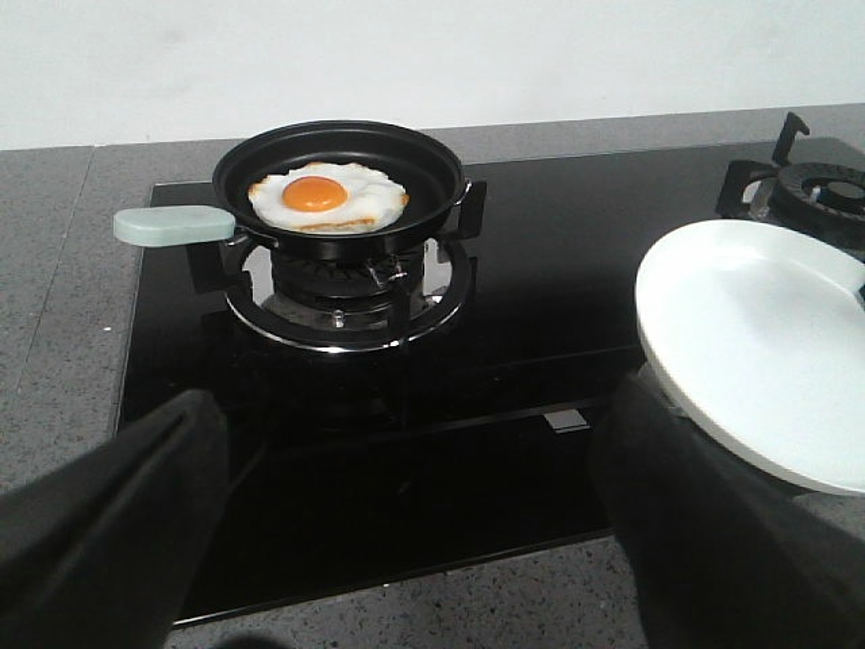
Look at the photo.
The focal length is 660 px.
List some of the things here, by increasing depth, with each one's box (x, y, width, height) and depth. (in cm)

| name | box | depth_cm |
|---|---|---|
| black gas stove | [122, 142, 651, 483] | 37.0 |
| fried egg | [249, 162, 161, 72] | 43.6 |
| black frying pan | [115, 120, 354, 141] | 47.3 |
| black gas stove | [716, 112, 149, 149] | 57.8 |

